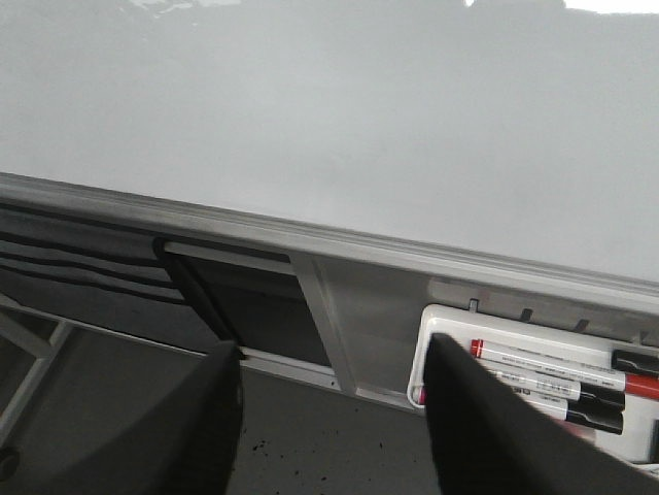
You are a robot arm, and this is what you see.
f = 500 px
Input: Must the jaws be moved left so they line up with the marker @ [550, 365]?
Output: Nope
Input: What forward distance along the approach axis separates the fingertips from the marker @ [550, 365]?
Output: 22.8 cm
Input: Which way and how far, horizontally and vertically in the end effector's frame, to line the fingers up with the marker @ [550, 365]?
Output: 16.8 cm to the right / 15.8 cm down
